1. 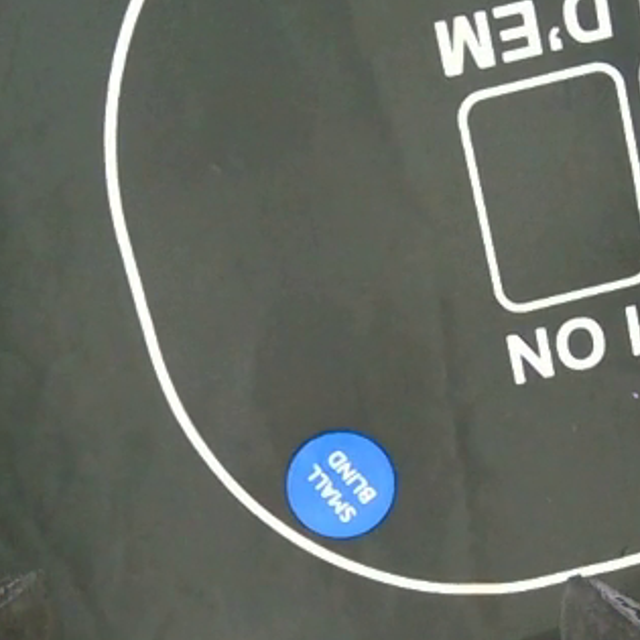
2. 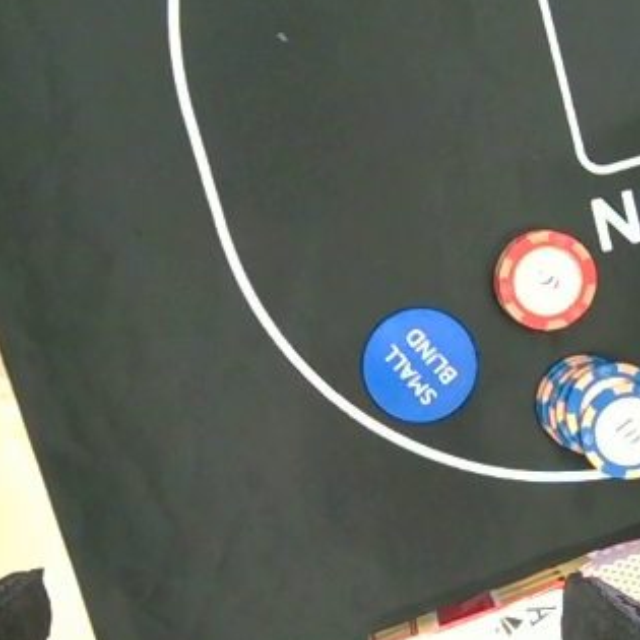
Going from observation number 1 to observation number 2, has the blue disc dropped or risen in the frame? risen
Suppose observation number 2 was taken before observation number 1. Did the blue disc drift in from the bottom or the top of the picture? the top
